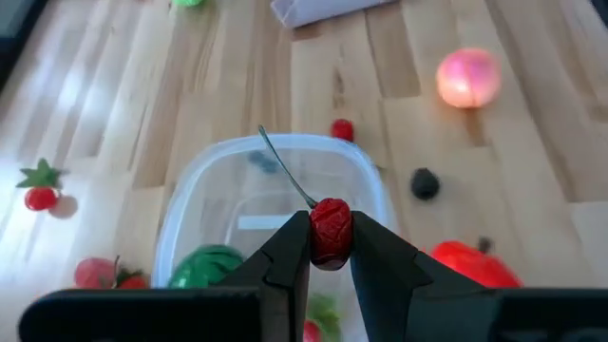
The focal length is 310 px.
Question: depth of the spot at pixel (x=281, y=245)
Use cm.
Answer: approx. 8 centimeters

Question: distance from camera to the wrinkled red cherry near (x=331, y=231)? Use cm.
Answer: approx. 9 centimeters

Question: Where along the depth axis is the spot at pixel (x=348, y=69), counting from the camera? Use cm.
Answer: approx. 33 centimeters

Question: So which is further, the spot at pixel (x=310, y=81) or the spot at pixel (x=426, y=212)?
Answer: the spot at pixel (x=310, y=81)

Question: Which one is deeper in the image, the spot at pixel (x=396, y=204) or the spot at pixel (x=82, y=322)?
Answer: the spot at pixel (x=396, y=204)

